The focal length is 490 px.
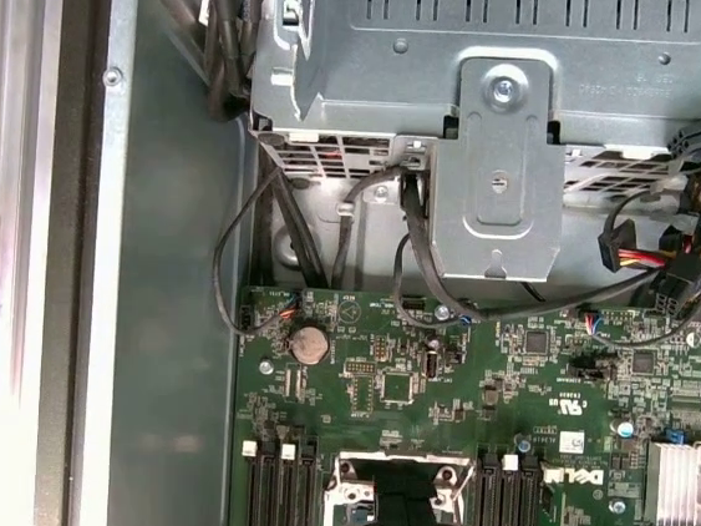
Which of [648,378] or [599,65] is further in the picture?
[648,378]

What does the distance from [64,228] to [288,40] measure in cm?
7.5

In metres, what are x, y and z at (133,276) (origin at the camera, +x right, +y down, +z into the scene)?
(-0.067, 0.004, 0.153)

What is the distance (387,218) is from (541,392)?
12.8cm

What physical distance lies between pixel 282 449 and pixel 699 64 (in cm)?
24.9

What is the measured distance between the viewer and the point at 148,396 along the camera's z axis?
169mm

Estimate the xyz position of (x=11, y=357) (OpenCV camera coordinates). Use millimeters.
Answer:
(-210, 58, 303)

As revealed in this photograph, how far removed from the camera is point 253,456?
0.256 meters

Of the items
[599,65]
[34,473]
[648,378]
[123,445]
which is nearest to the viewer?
[34,473]

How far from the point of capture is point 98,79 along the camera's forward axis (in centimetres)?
12.6

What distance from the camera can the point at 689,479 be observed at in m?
0.247

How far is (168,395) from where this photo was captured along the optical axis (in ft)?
0.618

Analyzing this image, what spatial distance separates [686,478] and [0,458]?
39.6 cm

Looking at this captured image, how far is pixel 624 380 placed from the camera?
26.0 cm

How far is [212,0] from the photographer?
167mm

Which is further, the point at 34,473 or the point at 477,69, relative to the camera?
the point at 477,69

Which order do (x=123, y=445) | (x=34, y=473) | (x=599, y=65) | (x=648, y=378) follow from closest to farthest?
1. (x=34, y=473)
2. (x=123, y=445)
3. (x=599, y=65)
4. (x=648, y=378)

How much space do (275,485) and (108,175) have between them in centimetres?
20.0

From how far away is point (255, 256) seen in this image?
11.34 inches

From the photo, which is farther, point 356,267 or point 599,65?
point 356,267

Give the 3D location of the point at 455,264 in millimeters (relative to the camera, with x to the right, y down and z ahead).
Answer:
(40, 1, 186)

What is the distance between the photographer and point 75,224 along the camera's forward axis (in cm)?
12.3
